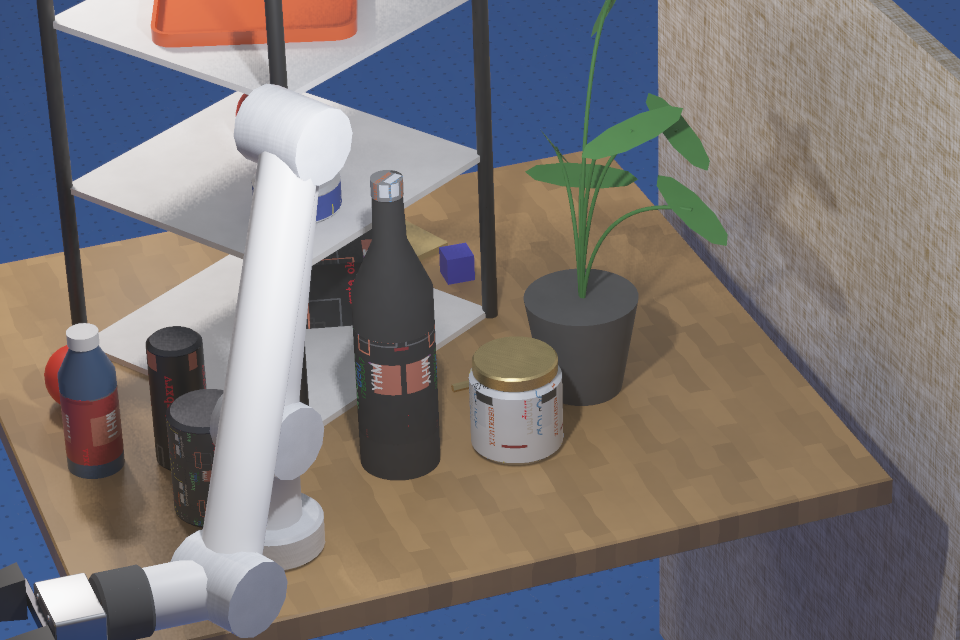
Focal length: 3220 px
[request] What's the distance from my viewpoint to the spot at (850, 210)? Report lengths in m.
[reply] Approximately 3.1 meters.
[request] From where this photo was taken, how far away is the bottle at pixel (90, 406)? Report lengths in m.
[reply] Approximately 3.0 meters.
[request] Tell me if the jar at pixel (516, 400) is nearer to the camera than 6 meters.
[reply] Yes.
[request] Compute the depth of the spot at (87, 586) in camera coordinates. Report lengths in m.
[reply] Approximately 2.7 meters.
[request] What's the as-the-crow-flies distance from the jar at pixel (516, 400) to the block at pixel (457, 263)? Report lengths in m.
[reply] Approximately 0.4 meters.
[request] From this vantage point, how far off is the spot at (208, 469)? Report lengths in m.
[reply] Approximately 2.9 meters.
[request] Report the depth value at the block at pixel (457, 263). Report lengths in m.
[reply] Approximately 3.3 meters.
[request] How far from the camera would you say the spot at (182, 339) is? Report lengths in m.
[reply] Approximately 3.0 meters.
